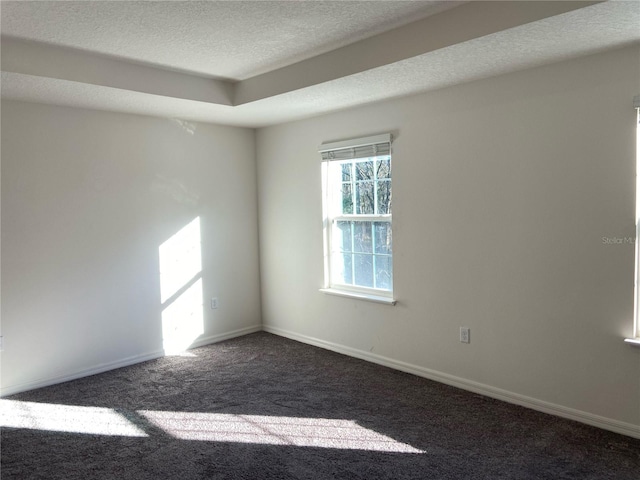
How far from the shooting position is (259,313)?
17.7ft

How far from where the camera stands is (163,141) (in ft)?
14.8

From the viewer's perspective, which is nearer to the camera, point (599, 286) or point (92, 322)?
point (599, 286)

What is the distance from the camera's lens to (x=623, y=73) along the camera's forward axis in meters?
2.74

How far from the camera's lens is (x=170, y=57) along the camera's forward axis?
3.32m

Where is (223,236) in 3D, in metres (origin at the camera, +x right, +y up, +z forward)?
(-0.99, 0.04, 5.04)

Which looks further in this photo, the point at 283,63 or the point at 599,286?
the point at 283,63

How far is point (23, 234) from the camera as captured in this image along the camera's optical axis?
3717mm

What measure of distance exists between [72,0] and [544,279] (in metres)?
3.08

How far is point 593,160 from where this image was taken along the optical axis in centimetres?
288

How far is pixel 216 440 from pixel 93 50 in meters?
2.55

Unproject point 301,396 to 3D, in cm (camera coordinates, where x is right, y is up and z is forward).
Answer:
(-13, -112, 352)

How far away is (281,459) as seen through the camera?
105 inches

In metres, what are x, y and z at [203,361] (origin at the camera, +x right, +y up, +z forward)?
(-1.04, -1.08, 4.37)

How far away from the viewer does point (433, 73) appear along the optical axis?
3.19 metres

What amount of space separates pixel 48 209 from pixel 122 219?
1.94 ft

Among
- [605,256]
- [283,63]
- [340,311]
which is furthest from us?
[340,311]

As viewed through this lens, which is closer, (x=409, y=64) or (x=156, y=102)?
(x=409, y=64)

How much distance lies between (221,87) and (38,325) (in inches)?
92.9

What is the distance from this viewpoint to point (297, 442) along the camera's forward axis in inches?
112

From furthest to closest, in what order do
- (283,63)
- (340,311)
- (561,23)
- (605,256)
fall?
1. (340,311)
2. (283,63)
3. (605,256)
4. (561,23)

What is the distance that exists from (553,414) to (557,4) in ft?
7.83

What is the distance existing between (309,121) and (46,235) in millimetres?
2445
